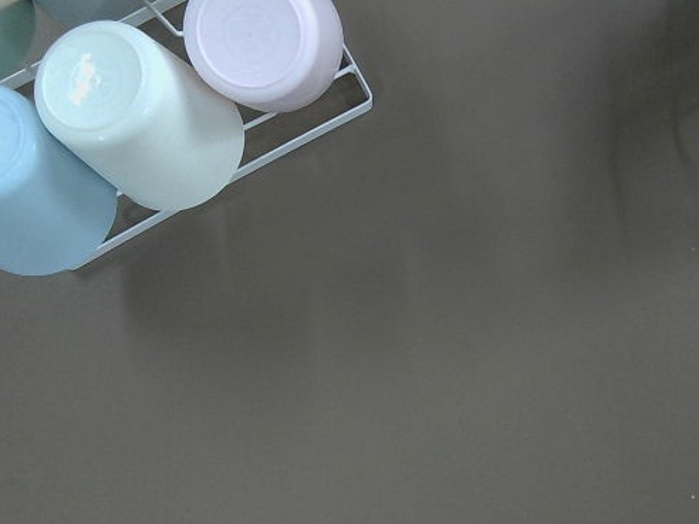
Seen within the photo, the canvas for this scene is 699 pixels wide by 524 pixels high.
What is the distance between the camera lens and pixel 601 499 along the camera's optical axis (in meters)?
0.404

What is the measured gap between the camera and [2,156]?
0.899 ft

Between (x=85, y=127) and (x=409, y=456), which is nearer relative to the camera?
(x=85, y=127)

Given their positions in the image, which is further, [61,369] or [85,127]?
[61,369]

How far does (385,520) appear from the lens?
40.9cm

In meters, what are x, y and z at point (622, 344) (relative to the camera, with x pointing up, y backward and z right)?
(-0.052, -0.413, 0.173)

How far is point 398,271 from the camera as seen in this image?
425 millimetres

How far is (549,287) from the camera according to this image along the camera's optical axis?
0.419 meters

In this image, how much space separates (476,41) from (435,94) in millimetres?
46

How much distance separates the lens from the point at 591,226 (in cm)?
42.2

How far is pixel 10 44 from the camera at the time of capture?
1.175ft

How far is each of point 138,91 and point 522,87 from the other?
26.2 cm

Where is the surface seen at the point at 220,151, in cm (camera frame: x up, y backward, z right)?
(5.5, -32.9, -6.3)

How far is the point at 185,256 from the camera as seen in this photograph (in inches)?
17.02

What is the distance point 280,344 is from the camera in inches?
16.67

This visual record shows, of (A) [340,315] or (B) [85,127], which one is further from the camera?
(A) [340,315]

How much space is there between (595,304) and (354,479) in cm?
18.8

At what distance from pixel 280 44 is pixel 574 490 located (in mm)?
314

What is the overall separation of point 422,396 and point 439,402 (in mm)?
11

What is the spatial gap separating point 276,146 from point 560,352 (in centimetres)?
22.6

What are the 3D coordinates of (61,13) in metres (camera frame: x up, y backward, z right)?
(0.133, -0.358, -0.154)
